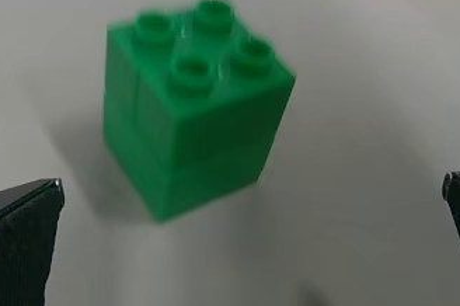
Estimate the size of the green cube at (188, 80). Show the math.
Actual size: about 4.6 cm
Endpoints: (159, 11), (234, 190)
Size in pixels = sqrt((234 - 159)^2 + (190 - 11)^2) = 194 px
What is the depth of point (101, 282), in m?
0.119
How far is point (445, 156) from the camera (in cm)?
15.8
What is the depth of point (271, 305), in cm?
12.1
